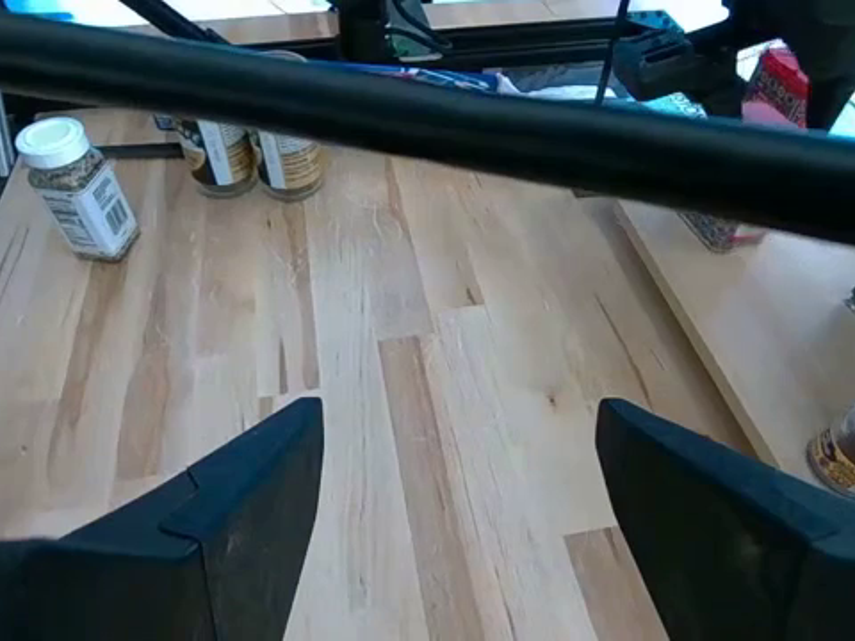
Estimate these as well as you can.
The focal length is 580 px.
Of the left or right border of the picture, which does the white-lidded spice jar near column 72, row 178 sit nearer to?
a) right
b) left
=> b)
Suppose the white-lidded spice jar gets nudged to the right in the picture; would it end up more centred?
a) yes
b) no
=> a)
